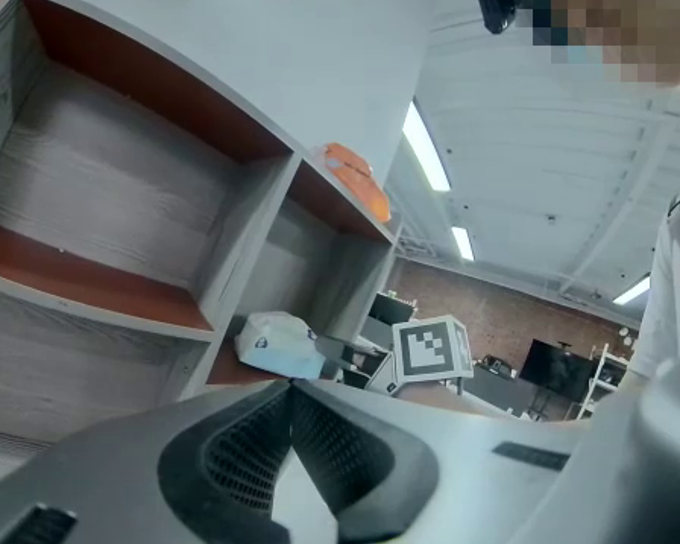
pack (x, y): (277, 344)
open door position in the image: Not found
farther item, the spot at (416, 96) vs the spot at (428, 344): The spot at (416, 96)
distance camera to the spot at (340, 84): 396 millimeters
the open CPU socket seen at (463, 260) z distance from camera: Not in this picture
